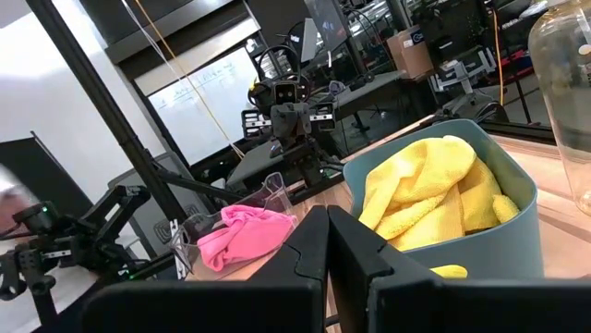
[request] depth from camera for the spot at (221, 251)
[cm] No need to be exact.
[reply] The depth is 59 centimeters.
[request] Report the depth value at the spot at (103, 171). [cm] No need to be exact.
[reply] It's roughly 287 centimeters from the lens.
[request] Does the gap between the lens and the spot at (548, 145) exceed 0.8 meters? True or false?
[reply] False.
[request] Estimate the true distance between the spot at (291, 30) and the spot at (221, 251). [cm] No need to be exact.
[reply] Somewhere around 333 centimeters.
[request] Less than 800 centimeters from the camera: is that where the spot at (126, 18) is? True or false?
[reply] True.
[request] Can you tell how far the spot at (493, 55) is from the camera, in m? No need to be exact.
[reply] Roughly 2.32 meters from the viewpoint.
